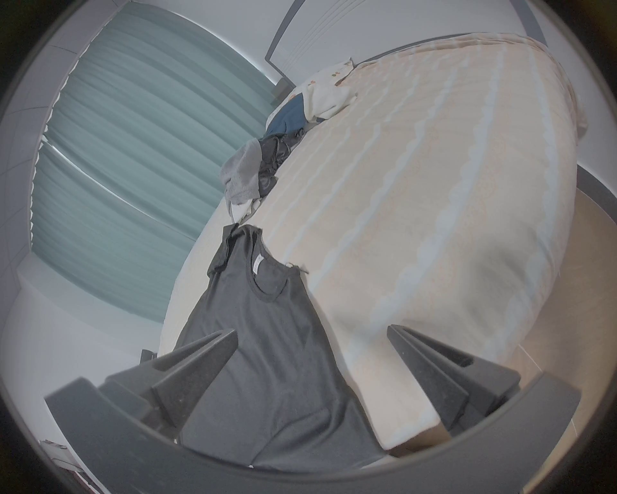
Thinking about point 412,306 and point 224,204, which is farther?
point 224,204

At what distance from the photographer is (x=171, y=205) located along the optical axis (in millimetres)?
1305

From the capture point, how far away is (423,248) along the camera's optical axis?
0.371 feet

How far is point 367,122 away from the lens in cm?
25.0

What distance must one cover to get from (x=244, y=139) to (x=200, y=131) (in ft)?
1.331

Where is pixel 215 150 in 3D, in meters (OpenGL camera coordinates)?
(-0.837, 0.870, -1.256)

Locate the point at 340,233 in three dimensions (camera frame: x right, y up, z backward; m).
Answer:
(0.036, 0.016, -0.183)

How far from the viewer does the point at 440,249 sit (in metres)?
0.104

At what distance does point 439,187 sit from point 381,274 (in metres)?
0.095

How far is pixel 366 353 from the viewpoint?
0.108m

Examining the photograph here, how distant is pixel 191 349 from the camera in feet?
0.189

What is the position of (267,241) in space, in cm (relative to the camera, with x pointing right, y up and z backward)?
(-7.2, 1.1, -29.4)

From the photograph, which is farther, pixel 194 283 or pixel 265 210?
pixel 194 283

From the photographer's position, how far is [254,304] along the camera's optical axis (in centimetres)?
23.2

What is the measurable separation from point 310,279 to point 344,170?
0.540 feet

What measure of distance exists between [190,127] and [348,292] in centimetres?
175.2

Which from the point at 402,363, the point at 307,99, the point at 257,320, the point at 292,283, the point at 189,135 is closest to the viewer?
the point at 402,363

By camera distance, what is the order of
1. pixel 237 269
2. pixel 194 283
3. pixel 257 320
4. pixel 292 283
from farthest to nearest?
pixel 194 283
pixel 237 269
pixel 257 320
pixel 292 283

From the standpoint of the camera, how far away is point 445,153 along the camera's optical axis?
0.410 feet

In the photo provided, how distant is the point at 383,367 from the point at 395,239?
0.332 ft

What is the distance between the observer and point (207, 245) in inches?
28.67

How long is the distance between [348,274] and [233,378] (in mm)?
218

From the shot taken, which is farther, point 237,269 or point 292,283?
point 237,269
